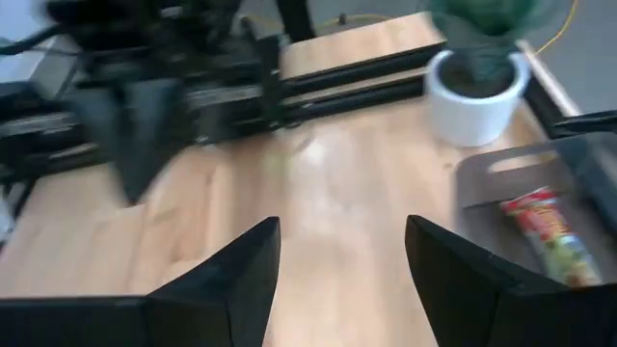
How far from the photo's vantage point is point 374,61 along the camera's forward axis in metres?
0.453

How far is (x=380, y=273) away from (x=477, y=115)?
18.9cm

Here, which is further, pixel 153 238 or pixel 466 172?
pixel 153 238

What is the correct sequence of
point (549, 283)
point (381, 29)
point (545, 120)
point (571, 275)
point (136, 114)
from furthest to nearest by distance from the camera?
point (381, 29), point (545, 120), point (571, 275), point (136, 114), point (549, 283)

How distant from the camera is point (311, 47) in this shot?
1.758ft

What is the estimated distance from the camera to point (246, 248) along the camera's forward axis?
79 millimetres

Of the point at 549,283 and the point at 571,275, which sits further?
the point at 571,275

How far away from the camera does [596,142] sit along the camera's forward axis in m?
0.273

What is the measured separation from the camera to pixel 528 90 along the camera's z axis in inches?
14.81

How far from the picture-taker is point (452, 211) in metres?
0.327

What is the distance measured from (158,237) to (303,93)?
0.922ft

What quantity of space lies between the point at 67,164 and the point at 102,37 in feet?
1.327

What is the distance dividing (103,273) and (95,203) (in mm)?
121

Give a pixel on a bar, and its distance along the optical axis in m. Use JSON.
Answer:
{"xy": [545, 236], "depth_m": 0.274}

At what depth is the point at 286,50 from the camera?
21.49 inches

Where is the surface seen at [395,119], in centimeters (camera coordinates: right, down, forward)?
(10.9, -7.4, 41.2)

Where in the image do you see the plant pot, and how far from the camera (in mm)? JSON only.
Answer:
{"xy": [478, 92], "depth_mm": 317}

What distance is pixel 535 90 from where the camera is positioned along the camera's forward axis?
1.218 feet

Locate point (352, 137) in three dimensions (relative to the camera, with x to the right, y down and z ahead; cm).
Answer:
(5.2, -4.9, 41.2)
